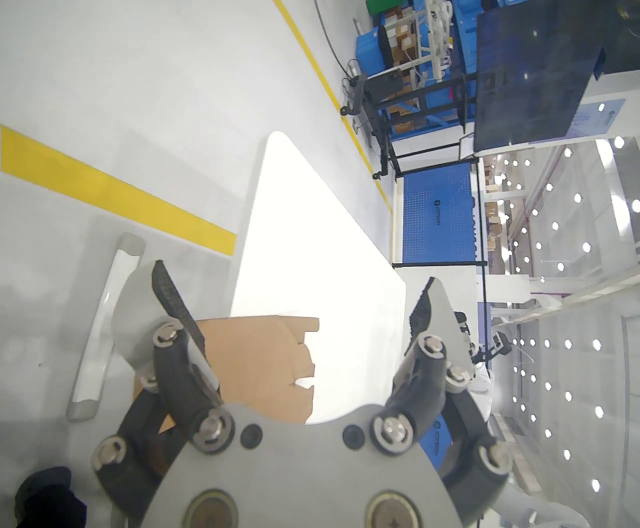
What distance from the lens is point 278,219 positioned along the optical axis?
282 millimetres

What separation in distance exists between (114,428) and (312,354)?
651mm

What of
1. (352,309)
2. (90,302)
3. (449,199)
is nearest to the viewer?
(352,309)

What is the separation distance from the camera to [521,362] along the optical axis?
500.8 centimetres

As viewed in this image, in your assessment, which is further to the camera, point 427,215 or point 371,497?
point 427,215

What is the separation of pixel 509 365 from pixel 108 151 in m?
7.25

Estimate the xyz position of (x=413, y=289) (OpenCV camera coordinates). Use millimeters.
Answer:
(1537, 302, 3411)

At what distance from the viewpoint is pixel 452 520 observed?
0.142ft

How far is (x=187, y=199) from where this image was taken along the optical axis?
833 millimetres

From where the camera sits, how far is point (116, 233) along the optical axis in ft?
2.12

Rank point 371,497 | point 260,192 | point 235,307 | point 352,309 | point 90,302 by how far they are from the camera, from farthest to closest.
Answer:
point 90,302
point 352,309
point 260,192
point 235,307
point 371,497

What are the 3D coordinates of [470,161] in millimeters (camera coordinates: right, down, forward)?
(2232, -1452, 3147)

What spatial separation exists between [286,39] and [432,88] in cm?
143.6

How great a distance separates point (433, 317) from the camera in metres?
0.10

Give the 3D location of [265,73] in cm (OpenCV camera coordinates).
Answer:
(-21.1, -101.0, 120.2)

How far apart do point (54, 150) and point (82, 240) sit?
22.5cm

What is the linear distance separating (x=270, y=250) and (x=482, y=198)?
12.888ft

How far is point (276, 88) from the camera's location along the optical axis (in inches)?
50.54

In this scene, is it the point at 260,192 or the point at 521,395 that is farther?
the point at 521,395

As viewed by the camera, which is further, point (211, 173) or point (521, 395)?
point (521, 395)

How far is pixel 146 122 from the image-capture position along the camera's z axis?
0.72m

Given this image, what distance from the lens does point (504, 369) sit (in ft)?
16.97

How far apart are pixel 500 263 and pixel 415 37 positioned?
379.5 centimetres
